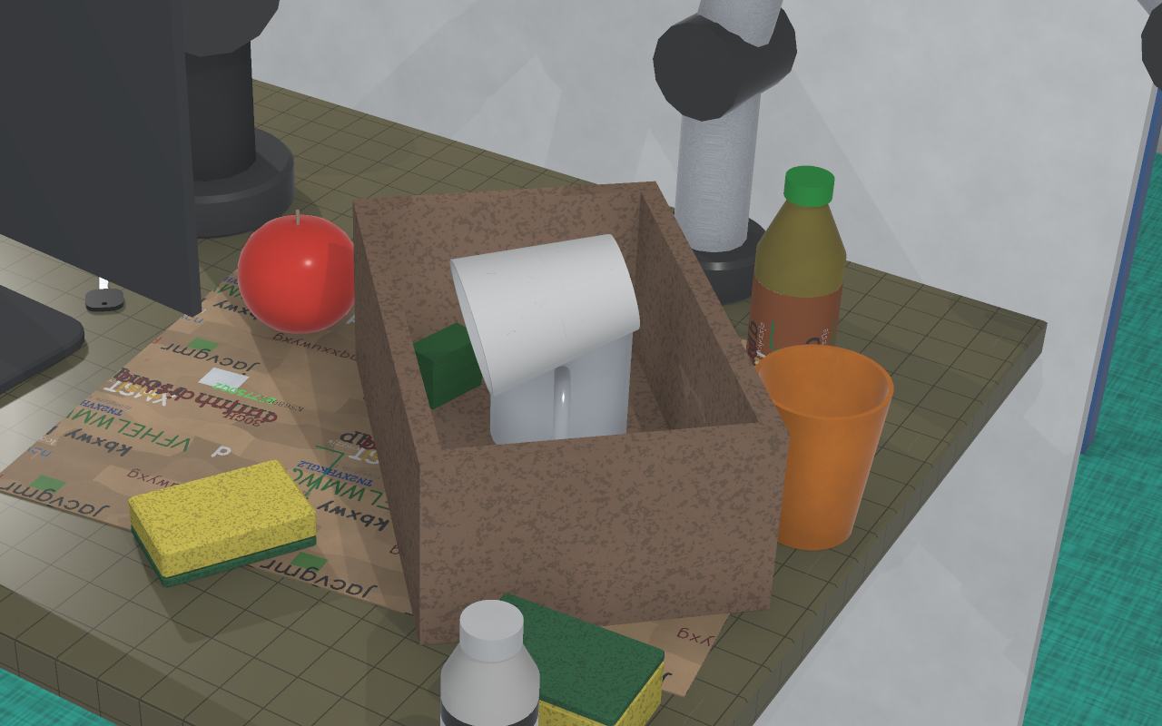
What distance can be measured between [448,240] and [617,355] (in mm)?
154

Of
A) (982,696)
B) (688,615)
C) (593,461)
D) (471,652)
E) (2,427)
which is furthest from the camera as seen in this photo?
(982,696)

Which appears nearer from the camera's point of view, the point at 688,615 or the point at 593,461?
the point at 593,461

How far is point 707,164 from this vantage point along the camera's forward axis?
1388 mm

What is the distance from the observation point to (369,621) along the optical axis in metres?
1.117

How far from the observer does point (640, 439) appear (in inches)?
41.94

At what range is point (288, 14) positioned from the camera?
1.843 meters

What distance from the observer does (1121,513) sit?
8.246 ft

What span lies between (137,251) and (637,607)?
349 millimetres

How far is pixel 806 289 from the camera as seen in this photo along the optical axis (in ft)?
4.046

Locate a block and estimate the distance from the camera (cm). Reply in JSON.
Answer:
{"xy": [448, 365], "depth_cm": 128.5}

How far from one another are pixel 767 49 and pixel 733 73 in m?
0.039

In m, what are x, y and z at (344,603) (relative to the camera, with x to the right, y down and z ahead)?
(-0.133, 0.135, 1.129)

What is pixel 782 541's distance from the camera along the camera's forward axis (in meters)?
1.190

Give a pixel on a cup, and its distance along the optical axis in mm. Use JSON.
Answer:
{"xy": [825, 442], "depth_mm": 1134}

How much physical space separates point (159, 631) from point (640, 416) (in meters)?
0.351

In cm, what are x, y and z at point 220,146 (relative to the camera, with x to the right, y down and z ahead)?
(-26.5, -15.9, 147.2)

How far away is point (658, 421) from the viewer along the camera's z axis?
1292 mm

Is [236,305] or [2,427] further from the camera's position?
[236,305]
